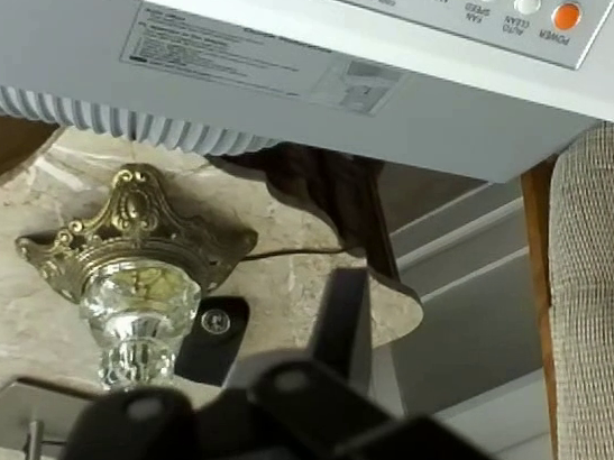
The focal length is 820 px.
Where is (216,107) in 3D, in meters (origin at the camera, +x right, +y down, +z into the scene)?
(-0.053, -0.074, 0.505)

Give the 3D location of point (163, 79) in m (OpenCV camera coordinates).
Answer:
(-0.079, -0.085, 0.477)

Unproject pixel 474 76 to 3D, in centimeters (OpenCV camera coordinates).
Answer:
(9.2, -8.5, 44.5)

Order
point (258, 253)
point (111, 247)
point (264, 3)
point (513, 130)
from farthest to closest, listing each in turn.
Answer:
point (258, 253), point (111, 247), point (513, 130), point (264, 3)

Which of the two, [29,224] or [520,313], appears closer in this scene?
[29,224]

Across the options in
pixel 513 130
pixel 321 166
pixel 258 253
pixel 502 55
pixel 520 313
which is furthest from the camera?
pixel 520 313

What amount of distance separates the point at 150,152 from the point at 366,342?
708mm

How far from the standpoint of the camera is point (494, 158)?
1.861ft

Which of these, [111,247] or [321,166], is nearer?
[111,247]

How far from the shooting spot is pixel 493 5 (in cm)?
41.8

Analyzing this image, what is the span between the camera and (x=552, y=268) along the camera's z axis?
0.840 m

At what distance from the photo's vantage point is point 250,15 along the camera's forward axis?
1.315ft

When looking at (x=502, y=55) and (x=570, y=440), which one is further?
(x=570, y=440)

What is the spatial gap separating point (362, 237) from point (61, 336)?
0.375m

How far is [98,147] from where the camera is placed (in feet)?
2.692

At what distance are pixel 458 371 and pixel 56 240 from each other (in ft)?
3.510

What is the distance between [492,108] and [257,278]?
1.818 ft

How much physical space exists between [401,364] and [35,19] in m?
1.485

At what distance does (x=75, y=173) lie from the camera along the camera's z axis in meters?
0.843

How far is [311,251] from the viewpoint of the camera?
3.221 feet

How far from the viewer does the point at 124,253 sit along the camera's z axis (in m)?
0.852

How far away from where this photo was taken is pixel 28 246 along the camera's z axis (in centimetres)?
90.1

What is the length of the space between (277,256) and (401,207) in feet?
2.939
